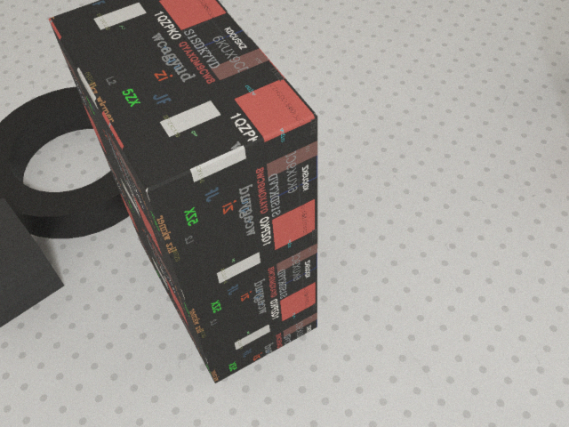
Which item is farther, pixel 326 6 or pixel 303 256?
pixel 326 6

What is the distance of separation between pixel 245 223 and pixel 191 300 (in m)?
0.045

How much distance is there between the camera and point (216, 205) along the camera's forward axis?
225 millimetres

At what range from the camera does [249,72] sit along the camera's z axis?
0.231 m

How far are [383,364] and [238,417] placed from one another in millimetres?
82

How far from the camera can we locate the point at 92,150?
43.9cm

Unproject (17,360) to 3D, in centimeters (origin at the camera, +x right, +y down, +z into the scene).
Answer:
(-14.8, 8.2, 34.9)

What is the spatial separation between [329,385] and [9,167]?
242 millimetres

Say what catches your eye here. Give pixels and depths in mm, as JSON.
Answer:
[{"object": "box", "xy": [205, 166], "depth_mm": 207}]

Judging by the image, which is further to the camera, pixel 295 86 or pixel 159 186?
pixel 295 86

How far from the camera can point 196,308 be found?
10.60 inches

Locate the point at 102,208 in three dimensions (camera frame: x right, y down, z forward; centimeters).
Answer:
(-11.1, -0.3, 38.4)

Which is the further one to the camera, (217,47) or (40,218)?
(40,218)

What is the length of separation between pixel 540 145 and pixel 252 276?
0.252m

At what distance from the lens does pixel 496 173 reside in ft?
1.353

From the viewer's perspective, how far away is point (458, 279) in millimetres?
368

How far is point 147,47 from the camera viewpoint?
24.2 centimetres

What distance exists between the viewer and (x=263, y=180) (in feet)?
0.749
